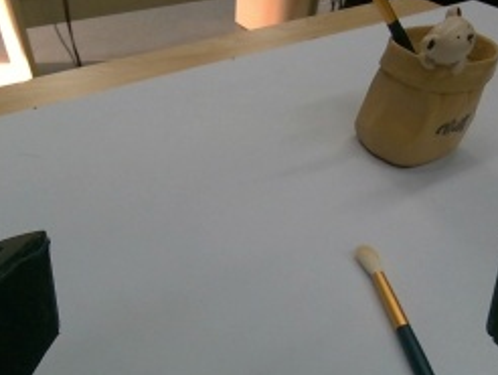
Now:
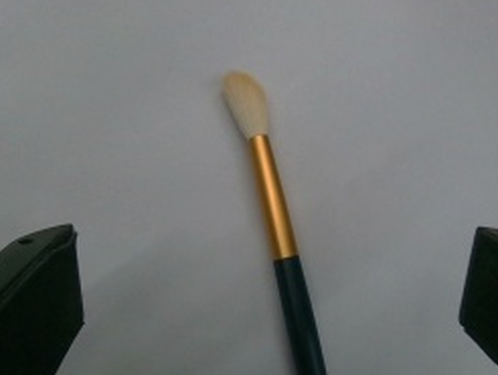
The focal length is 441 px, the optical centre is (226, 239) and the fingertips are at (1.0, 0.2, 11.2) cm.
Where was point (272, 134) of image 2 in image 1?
[385, 271]
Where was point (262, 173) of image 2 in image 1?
[382, 288]
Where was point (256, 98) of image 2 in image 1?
[373, 255]
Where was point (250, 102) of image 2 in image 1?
[370, 257]
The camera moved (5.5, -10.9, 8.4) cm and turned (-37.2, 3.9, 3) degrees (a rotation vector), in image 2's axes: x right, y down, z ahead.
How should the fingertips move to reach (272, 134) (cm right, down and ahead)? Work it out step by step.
In image 1: (385, 271)
Lens distortion: small
With the camera's turn undone = (385, 271) rotated by (37.2, -3.9, -3) degrees = (371, -55)
Shift in y = -55 - 134 = -189 px
Pixels from centre = -55 - 239 = -294 px
Depth = (focal length * move down - pixels from centre * move ahead) / shift = (441 * (-10.9) - (-294) * 8.4) / (-189) = (-4806.9 - (-2469.6)) / (-189) = -2337.3 / (-189) = 12.4 cm
Right of the camera = (x - centre x) * depth / focal length = (272 - 226) * 12.4 / 441 = 1.3 cm
Down from the camera = (y - centre y) * depth / focal length = (134 - 239) * 12.4 / 441 = -3.0 cm
Offset = (right, down, depth) - fingertips = (1.3, -3.0, 12.4) - (1.0, 0.2, 11.2) = (0.3, -3.2, 1.2) cm
Between the fingers? no
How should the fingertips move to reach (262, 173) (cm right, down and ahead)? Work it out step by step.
In image 1: (382, 288)
Lens distortion: small
With the camera's turn undone = (382, 288) rotated by (37.2, -3.9, -3) degrees = (364, -31)
Shift in y = -31 - 173 = -204 px
Pixels from centre = -31 - 239 = -270 px
Depth = (focal length * move down - pixels from centre * move ahead) / shift = (441 * (-10.9) - (-270) * 8.4) / (-204) = (-4806.9 - (-2268)) / (-204) = -2538.9 / (-204) = 12.4 cm
Right of the camera = (x - centre x) * depth / focal length = (262 - 226) * 12.4 / 441 = 1.0 cm
Down from the camera = (y - centre y) * depth / focal length = (173 - 239) * 12.4 / 441 = -1.9 cm
Offset = (right, down, depth) - fingertips = (1.0, -1.9, 12.4) - (1.0, 0.2, 11.2) = (0.0, -2.1, 1.2) cm
Between the fingers? no
